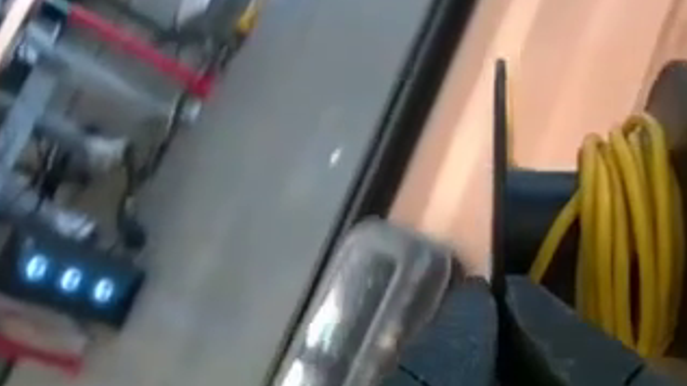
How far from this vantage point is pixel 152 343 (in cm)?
246.2

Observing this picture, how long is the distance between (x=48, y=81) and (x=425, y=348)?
356.1 centimetres

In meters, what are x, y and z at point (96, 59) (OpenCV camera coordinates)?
(-1.160, -0.633, 3.475)

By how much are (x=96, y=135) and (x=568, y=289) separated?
3732 mm

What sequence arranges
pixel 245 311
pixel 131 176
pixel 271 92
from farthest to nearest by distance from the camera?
pixel 131 176, pixel 271 92, pixel 245 311

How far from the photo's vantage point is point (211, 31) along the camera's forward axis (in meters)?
3.353

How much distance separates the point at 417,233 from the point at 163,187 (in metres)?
2.827

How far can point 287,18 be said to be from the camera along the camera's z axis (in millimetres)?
2895

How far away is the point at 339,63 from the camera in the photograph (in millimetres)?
2372

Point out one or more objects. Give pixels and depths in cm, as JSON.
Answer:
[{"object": "spool", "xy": [631, 237], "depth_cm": 11.1}]

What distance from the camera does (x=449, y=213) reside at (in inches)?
14.77

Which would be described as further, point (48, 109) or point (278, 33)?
point (48, 109)

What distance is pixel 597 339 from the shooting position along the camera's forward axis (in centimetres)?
7.8

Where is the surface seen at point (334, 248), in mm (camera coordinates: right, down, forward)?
(-4, 31, 394)

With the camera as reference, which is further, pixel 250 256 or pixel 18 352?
pixel 18 352

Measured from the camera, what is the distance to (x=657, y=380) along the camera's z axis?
6.8cm

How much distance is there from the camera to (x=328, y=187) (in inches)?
81.19

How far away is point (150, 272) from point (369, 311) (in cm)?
254.5
